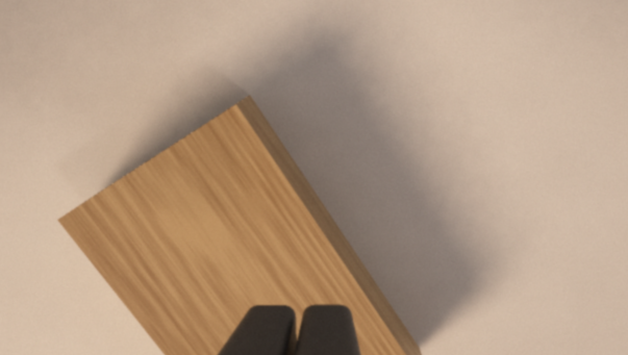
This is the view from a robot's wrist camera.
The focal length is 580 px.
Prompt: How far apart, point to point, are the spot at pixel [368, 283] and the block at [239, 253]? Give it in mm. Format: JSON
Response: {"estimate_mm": 42}

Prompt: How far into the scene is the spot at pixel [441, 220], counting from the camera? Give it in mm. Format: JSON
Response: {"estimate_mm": 185}

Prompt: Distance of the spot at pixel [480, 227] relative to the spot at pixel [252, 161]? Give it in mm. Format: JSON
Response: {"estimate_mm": 81}

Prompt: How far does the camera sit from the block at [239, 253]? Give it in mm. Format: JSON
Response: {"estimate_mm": 156}

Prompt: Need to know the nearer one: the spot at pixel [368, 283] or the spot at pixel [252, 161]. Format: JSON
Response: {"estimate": "spot at pixel [252, 161]"}

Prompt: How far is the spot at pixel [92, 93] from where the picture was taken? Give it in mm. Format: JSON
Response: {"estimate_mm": 177}

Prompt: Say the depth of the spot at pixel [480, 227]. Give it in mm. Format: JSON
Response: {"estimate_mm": 185}

